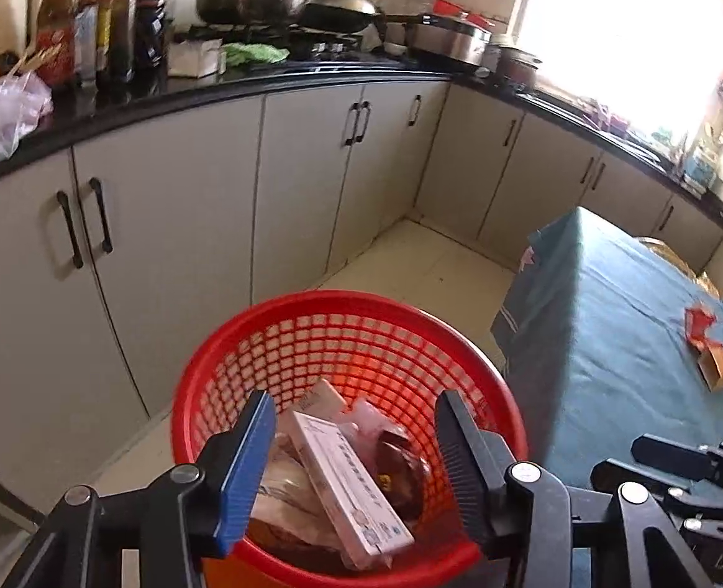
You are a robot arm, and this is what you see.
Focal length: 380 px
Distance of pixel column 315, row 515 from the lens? Roughly 0.209 m
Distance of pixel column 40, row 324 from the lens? Roughly 0.426 m
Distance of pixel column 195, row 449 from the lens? Roughly 0.174 m
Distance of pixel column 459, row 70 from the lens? Roughly 1.458 m
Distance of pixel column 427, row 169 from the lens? Roughly 1.746 m
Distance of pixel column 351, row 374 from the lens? Roughly 0.312 m
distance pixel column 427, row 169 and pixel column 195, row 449 Roughly 1.757 m
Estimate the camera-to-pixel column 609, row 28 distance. Roughly 1.360 m
